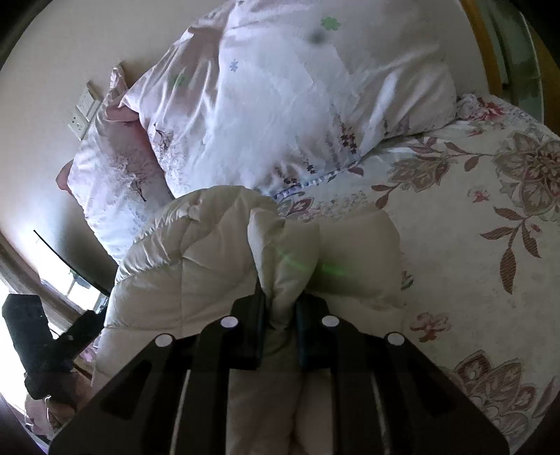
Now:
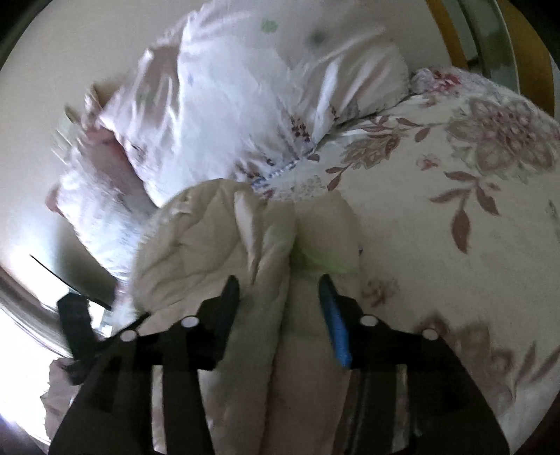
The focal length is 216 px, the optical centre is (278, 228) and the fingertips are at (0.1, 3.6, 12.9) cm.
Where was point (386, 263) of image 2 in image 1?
[436, 295]
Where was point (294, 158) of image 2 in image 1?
[336, 168]
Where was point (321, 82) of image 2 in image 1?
[378, 92]
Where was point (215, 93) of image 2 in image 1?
[263, 84]
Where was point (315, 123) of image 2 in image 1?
[365, 135]
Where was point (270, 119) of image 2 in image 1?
[321, 122]
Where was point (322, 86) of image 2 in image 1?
[378, 96]
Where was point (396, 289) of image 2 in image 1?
[446, 325]
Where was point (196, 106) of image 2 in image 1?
[239, 95]
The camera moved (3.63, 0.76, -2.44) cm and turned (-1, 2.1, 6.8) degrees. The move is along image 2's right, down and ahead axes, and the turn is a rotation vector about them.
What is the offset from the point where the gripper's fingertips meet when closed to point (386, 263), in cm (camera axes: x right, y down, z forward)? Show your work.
Match in image 1: (436, 295)
Lens distortion: too large to triangulate
Depth by eye: about 15.4 cm
Right of the camera: about 8.6 cm
Down from the camera: about 2.8 cm
From the fingertips = (right, down, depth) - fingertips = (8.6, 2.8, 15.4) - (0.1, 3.6, 12.9) = (8.5, -0.8, 2.5) cm
Between the fingers? no
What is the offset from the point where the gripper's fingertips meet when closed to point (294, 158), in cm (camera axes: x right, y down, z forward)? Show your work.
Match in image 1: (336, 168)
Lens distortion: too large to triangulate
Depth by eye: about 31.1 cm
Right of the camera: about 2.4 cm
Down from the camera: about -10.6 cm
From the fingertips = (right, down, depth) - fingertips = (2.4, -10.6, 31.1) - (0.1, 3.6, 12.9) = (2.3, -14.2, 18.2) cm
Between the fingers? no
